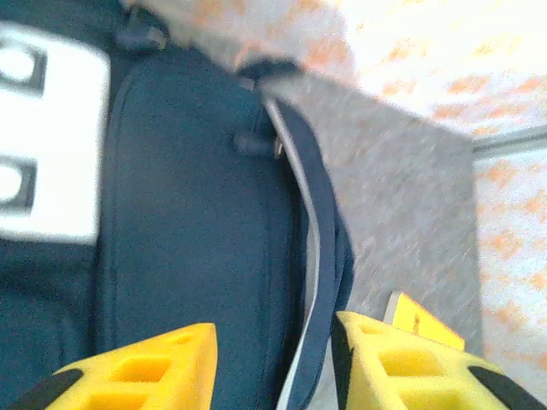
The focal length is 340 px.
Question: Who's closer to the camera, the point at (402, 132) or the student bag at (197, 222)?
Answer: The student bag at (197, 222) is closer to the camera.

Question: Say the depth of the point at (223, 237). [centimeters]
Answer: 20 cm or so.

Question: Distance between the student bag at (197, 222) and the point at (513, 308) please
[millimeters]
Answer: Estimated: 708 mm.

